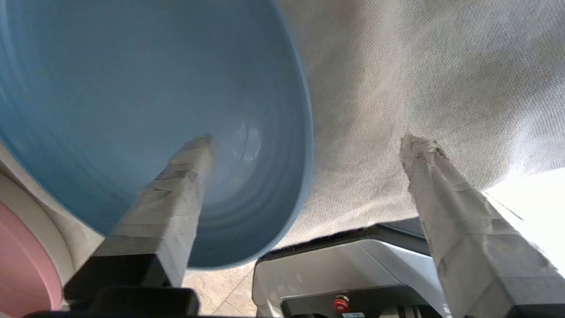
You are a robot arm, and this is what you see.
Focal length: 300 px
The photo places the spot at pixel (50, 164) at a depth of 17.9 centimetres.
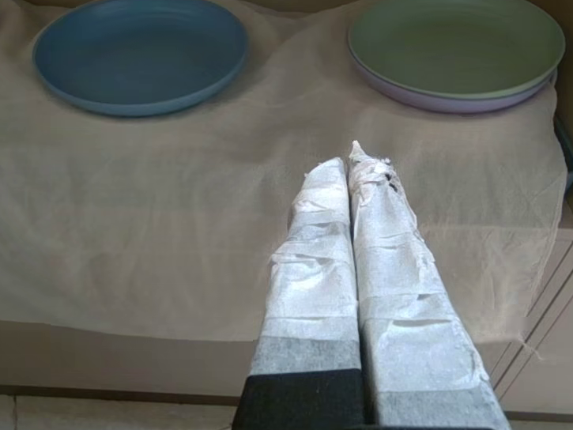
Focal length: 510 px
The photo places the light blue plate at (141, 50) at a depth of 51.1 centimetres.
